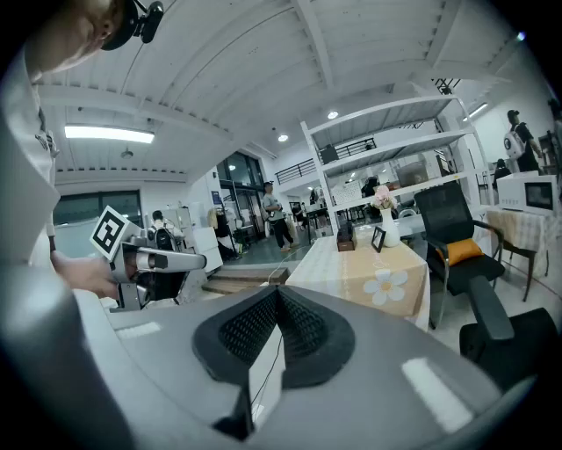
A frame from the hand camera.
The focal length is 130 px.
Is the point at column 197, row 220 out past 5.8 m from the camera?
nope
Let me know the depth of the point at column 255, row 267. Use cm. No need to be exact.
about 256 cm
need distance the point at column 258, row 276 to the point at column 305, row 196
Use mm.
about 5372 mm
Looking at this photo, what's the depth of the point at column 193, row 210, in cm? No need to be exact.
about 292 cm
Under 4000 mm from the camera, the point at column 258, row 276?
yep
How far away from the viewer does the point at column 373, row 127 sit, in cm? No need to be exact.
about 126 cm
